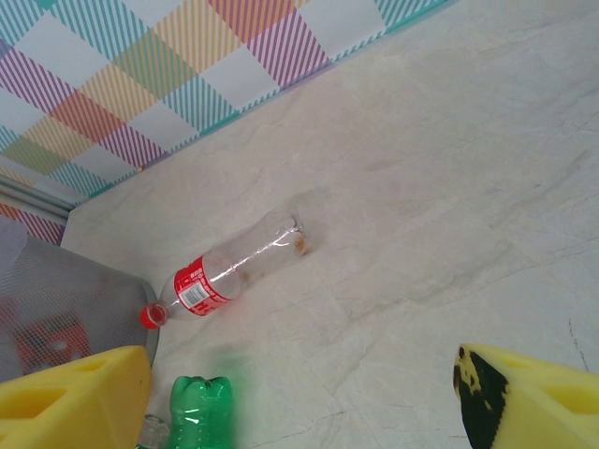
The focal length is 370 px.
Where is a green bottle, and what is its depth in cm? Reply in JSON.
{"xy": [200, 401], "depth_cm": 34.8}
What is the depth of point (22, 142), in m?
0.660
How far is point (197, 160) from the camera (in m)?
0.602
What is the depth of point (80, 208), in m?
0.787
